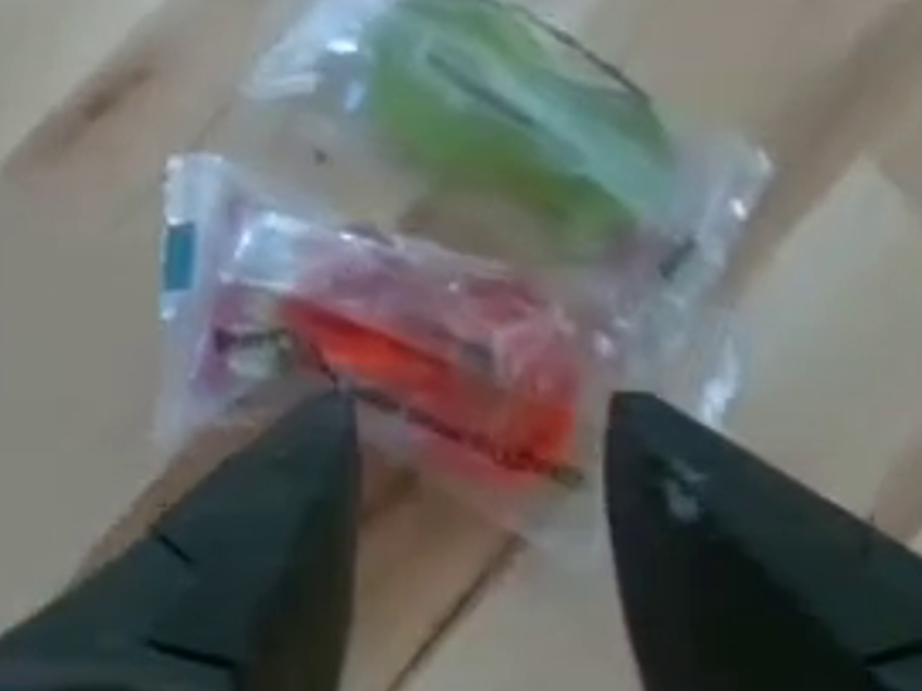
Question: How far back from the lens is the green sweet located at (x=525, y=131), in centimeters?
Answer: 15.7 cm

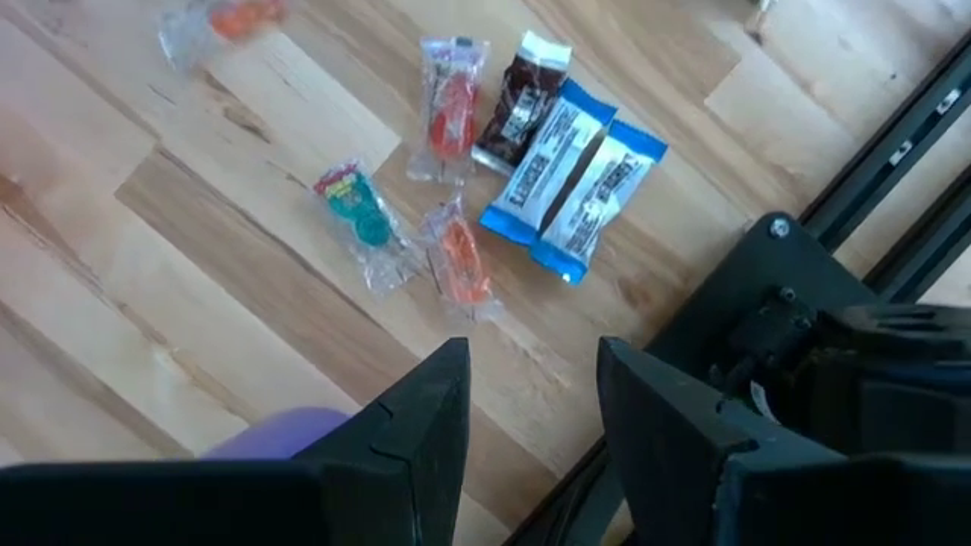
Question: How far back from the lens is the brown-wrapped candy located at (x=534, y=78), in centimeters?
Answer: 26.5 cm

